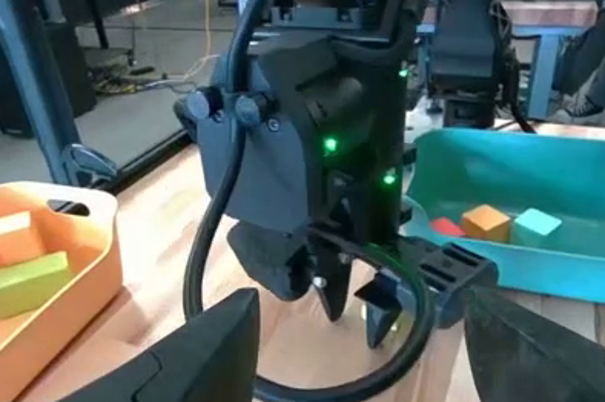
Tap the orange block at <484, 223> on its right side, camera view. Does the orange block at <484, 223> end up farther or closer, relative to the green block at <28, 283>? Answer: closer
Suppose the frame gets spun around a half turn. Would the green block at <28, 283> then be to the right or left of the orange block at <484, 223>? Answer: right
